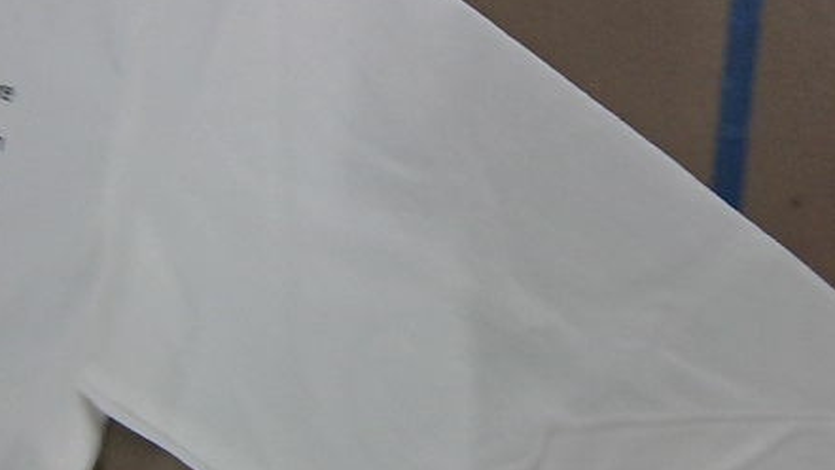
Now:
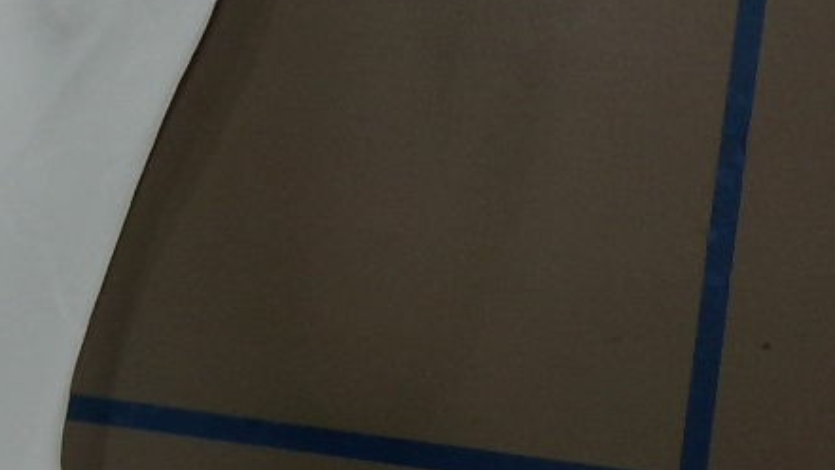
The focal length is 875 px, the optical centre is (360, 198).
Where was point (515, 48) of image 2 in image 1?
out of view
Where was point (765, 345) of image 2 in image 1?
[794, 202]
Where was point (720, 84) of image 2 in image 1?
out of view
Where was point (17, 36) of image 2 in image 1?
out of view
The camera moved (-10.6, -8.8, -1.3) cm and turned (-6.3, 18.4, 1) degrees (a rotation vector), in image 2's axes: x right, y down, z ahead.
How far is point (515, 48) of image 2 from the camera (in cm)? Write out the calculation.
In image 1: out of view, so can't triangulate
Estimated depth ≈ 32.9 cm
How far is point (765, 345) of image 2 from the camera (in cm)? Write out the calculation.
In image 1: (794, 202)
Lens distortion: small
With the camera's turn undone = (794, 202) rotated by (6.3, -18.4, -1) degrees = (483, 104)
Shift in x = 483 − 765 = -282 px
Pixels from centre = 483 − 360 = 123 px
Depth = (focal length × move right − pixels from centre × move ahead) ÷ shift = (875 × (-10.6) − 123 × (-1.3)) ÷ (-282) = (-9275 − (-159.9)) ÷ (-282) = -9115.1 ÷ (-282) = 32.3 cm
